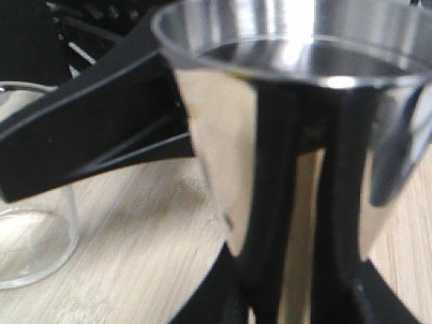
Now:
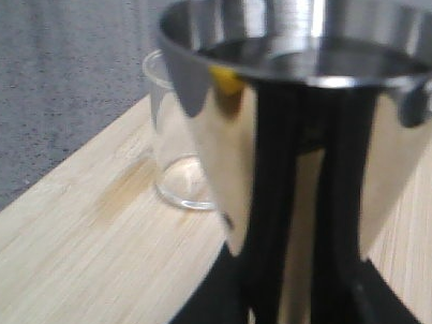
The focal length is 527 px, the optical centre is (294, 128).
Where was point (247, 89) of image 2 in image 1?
moved
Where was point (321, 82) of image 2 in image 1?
moved
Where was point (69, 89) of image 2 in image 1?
out of view
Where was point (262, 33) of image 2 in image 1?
moved
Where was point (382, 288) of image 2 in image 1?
on the gripper
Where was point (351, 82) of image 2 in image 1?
moved
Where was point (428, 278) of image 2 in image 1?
out of view
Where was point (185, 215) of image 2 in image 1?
out of view
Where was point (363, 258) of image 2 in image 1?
on the gripper
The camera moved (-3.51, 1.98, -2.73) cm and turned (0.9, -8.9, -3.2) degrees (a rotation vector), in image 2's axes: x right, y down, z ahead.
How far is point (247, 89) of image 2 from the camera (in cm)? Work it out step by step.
Same point in image 1: it moved, so can't triangulate
Estimated depth ≈ 6.1 cm
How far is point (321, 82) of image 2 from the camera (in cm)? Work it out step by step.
Same point in image 1: it moved, so can't triangulate
Estimated depth ≈ 5.9 cm
